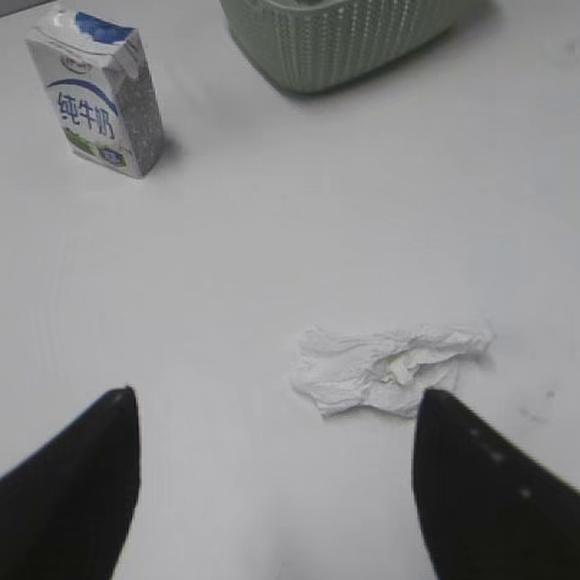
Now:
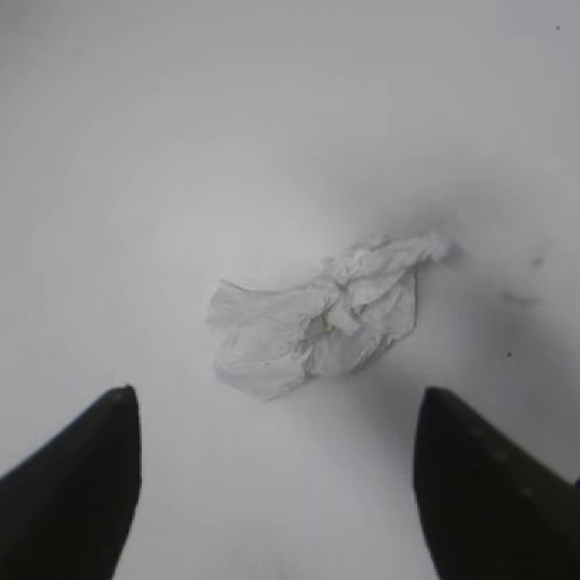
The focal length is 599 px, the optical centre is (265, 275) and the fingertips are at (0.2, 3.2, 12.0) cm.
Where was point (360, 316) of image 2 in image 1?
[414, 376]
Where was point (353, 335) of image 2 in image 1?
[405, 387]
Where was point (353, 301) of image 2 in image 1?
[411, 363]
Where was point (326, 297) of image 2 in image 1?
[395, 345]
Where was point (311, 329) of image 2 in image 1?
[376, 367]
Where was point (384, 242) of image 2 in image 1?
[445, 324]
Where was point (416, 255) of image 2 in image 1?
[469, 337]
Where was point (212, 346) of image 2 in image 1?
[292, 368]
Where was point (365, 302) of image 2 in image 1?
[422, 363]
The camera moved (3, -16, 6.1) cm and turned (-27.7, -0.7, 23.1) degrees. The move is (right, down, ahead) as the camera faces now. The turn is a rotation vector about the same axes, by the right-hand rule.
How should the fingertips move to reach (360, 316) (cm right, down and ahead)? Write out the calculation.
Same point in image 1: (414, 376)
Lens distortion: small
Without the rotation = (414, 376) rotated by (27.7, 0.7, -23.1) degrees = (400, 12)
Disparity in y = 12 − 316 = -304 px
Pixels from centre = 12 − 275 = -263 px
Depth = (focal length × move down − pixels from centre × move ahead) ÷ disparity = (599 × (-16) − (-263) × 6.1) ÷ (-304) = (-9584 − (-1604.3)) ÷ (-304) = -7979.7 ÷ (-304) = 26.2 cm
Right of the camera = (x − centre x) × depth ÷ focal length = (360 − 265) × 26.2 ÷ 599 = 4.2 cm
Down from the camera = (y − centre y) × depth ÷ focal length = (316 − 275) × 26.2 ÷ 599 = 1.8 cm
Offset = (right, down, depth) − fingertips = (4.2, 1.8, 26.2) − (0.2, 3.2, 12.0) = (4.0, -1.4, 14.2) cm
Between the fingers? no
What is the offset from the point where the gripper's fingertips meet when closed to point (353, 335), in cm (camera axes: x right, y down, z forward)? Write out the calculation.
Same point in image 1: (405, 387)
Lens distortion: small
Without the rotation = (405, 387) rotated by (27.7, 0.7, -23.1) degrees = (394, 28)
Disparity in y = 28 − 335 = -307 px
Pixels from centre = 28 − 275 = -247 px
Depth = (focal length × move down − pixels from centre × move ahead) ÷ disparity = (599 × (-16) − (-247) × 6.1) ÷ (-307) = (-9584 − (-1506.7)) ÷ (-307) = -8077.3 ÷ (-307) = 26.3 cm
Right of the camera = (x − centre x) × depth ÷ focal length = (353 − 265) × 26.3 ÷ 599 = 3.9 cm
Down from the camera = (y − centre y) × depth ÷ focal length = (335 − 275) × 26.3 ÷ 599 = 2.6 cm
Offset = (right, down, depth) − fingertips = (3.9, 2.6, 26.3) − (0.2, 3.2, 12.0) = (3.7, -0.6, 14.3) cm
Between the fingers? no
